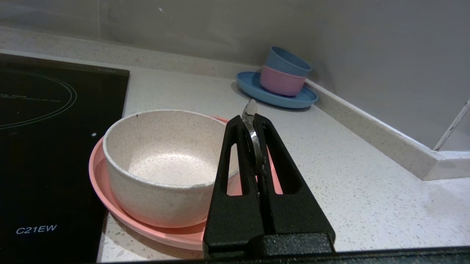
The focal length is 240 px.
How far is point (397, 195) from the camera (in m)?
0.318
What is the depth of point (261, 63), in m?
0.695
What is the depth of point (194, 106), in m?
0.439
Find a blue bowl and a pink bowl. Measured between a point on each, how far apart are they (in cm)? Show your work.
Blue bowl: pixel (283, 61), depth ~ 56.2 cm
Pink bowl: pixel (283, 83), depth ~ 58.5 cm
Offset in the image plane ~ 4.9 cm
Depth offset = 58.5 - 56.2 = 2.3 cm
Straight-line distance = sqrt(offset in the image plane**2 + depth offset**2) = sqrt(4.9**2 + 2.3**2) = 5.4 cm
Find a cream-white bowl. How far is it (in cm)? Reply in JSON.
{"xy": [162, 143], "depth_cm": 25.8}
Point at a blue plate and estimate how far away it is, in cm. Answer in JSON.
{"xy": [292, 105], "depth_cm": 53.3}
